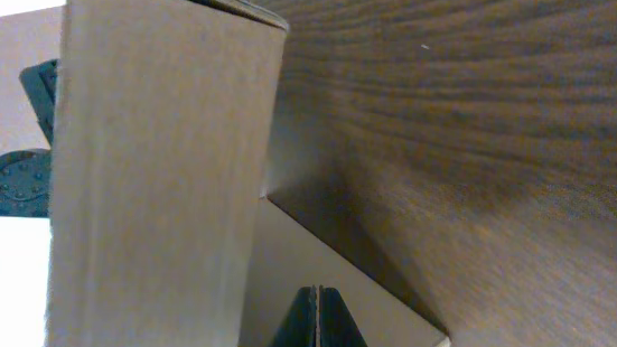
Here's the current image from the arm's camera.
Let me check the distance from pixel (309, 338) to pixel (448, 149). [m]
Approximately 0.065m.
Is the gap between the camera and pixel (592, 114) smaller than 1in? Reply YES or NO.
NO
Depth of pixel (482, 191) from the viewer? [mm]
Approximately 98mm.
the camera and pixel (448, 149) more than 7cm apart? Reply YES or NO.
YES
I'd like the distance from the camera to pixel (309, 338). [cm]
Maybe 6.7cm.
